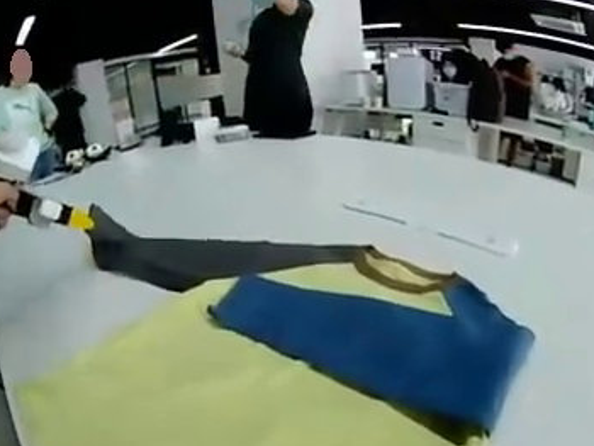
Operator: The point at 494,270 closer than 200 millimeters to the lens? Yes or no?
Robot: No.
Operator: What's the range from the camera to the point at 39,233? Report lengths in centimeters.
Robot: Close to 67.6 centimeters.
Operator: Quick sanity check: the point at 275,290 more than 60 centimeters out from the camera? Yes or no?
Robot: No.
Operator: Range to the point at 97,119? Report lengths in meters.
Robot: It's 5.027 meters away.
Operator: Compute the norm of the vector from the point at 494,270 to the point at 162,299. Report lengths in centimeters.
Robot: I'd say 41.7 centimeters.
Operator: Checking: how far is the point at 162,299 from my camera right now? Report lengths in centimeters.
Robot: The point at 162,299 sits about 39.3 centimeters away.
